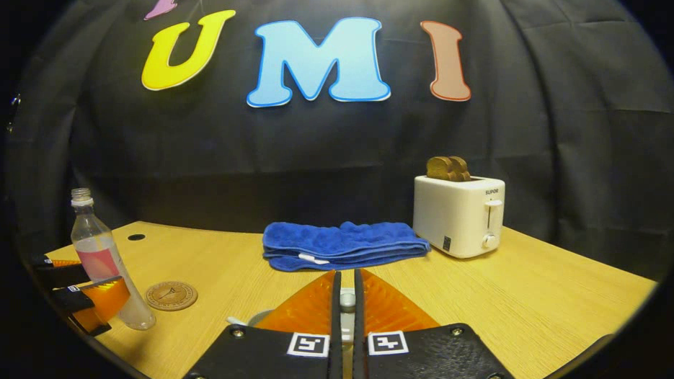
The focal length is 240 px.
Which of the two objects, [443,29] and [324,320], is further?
[443,29]

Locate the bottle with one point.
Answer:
(99, 261)

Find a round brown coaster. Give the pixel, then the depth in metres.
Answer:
(171, 296), 0.242 metres

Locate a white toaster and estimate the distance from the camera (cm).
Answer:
(459, 213), 36.9 cm

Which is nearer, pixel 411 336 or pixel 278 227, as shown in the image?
pixel 411 336

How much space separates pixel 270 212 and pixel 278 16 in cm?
70.5

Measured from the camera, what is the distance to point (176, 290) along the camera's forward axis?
0.865 ft

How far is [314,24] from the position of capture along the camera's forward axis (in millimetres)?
539

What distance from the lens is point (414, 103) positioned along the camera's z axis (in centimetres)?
58.4

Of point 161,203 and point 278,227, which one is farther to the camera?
point 161,203

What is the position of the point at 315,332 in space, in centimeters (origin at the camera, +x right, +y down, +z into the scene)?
(-0.9, 6.7, 7.8)

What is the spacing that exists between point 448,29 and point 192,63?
877mm

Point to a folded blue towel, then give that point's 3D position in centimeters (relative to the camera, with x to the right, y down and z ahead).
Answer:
[344,246], at (1.4, 12.7, 44.2)

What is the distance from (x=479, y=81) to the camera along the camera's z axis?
59.3cm

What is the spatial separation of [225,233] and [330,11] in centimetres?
85.2

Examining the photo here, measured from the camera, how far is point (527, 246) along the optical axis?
1.184 ft

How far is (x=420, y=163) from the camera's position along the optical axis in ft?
1.996

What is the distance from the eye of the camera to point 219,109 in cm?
54.8

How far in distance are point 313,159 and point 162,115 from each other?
51.3 cm

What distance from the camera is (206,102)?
54.1 cm

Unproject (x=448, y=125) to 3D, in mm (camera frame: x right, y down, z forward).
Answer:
(330, -213, 602)
